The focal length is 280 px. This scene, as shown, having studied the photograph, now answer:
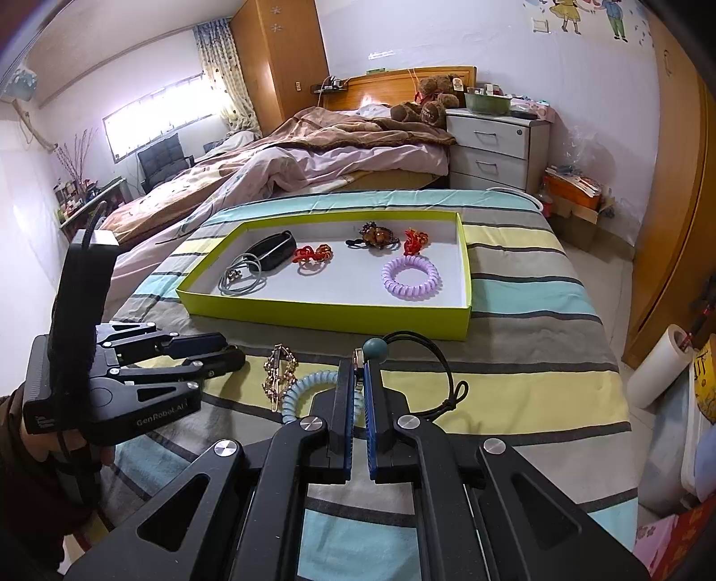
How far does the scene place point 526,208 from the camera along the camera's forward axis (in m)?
0.33

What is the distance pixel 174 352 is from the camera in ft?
0.60

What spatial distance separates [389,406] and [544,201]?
131.5cm

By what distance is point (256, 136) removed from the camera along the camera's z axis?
2.29 metres

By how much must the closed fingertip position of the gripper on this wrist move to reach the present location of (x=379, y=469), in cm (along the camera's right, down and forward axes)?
(0.5, 1.0, -6.4)

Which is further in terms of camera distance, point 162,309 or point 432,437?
point 162,309

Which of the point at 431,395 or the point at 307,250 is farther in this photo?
the point at 307,250

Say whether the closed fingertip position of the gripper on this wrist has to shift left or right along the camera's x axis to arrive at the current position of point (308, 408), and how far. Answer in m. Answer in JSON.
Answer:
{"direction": "left", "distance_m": 0.033}

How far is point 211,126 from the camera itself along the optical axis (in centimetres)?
214.7

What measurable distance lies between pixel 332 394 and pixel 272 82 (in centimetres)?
254.6

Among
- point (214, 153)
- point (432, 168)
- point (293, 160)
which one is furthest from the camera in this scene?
point (214, 153)

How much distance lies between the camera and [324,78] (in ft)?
6.22

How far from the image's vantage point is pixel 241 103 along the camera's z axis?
209.1cm

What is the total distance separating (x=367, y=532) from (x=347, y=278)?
21.4 cm

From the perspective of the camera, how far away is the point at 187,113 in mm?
1951

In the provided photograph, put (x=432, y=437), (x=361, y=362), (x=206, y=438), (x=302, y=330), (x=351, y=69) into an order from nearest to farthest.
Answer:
(x=432, y=437) < (x=361, y=362) < (x=206, y=438) < (x=302, y=330) < (x=351, y=69)

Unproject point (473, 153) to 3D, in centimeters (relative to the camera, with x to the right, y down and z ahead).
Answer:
(51.5, -64.1, 100.2)

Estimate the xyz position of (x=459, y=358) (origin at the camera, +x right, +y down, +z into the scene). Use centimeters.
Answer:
(7.3, 4.1, 18.0)

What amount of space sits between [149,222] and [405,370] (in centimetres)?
91.6

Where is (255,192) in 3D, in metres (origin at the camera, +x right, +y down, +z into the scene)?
(-0.293, -0.313, 0.723)

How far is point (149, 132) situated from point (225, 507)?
321.3 centimetres

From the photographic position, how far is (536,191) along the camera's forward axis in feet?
3.29

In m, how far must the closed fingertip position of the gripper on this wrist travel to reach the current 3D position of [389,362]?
0.06

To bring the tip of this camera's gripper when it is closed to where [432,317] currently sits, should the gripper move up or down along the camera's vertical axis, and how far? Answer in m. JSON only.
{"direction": "up", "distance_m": 0.025}

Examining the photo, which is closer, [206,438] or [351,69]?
[206,438]

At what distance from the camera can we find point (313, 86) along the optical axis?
1.88 m

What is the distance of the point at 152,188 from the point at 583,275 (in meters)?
3.16
